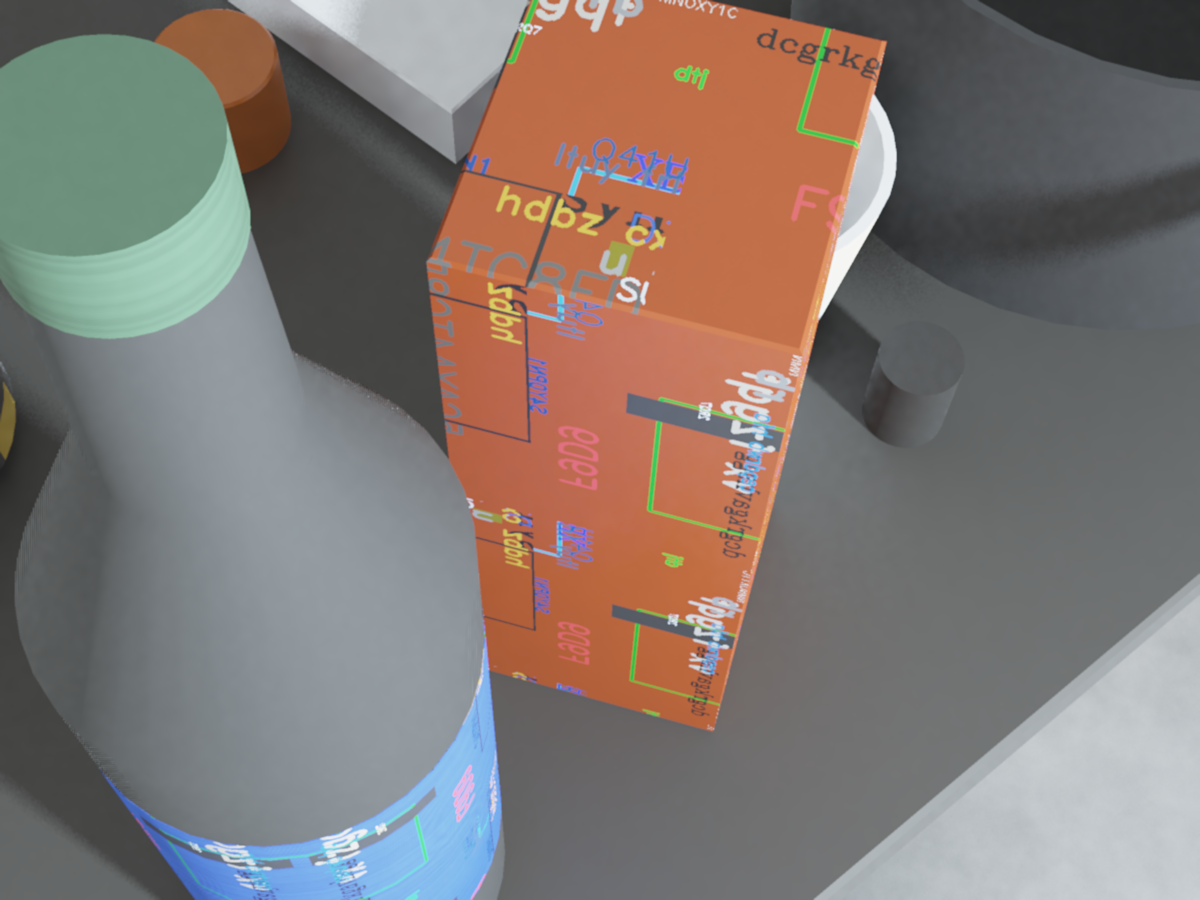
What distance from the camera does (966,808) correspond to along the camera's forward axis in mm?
1222

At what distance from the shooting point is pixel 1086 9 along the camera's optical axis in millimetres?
596

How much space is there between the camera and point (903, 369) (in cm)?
50.1

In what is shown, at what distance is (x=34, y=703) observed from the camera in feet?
1.591

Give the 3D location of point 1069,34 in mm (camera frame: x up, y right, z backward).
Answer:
(134, 152, -591)

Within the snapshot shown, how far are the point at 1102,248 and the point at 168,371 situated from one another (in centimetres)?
34.9

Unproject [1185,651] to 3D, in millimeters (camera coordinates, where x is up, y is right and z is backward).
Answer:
(-141, 409, -1277)

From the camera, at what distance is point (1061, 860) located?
1207 mm

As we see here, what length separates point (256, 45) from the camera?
1.785ft

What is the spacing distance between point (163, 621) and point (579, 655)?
0.209 meters

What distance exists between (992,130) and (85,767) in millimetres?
291

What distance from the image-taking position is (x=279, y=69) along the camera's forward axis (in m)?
0.548

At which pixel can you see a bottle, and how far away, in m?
(231, 520), 0.252 m

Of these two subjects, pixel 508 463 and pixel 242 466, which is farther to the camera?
pixel 508 463

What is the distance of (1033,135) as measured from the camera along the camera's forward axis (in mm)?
475

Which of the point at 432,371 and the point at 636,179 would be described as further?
the point at 432,371

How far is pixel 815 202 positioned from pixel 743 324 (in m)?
0.029
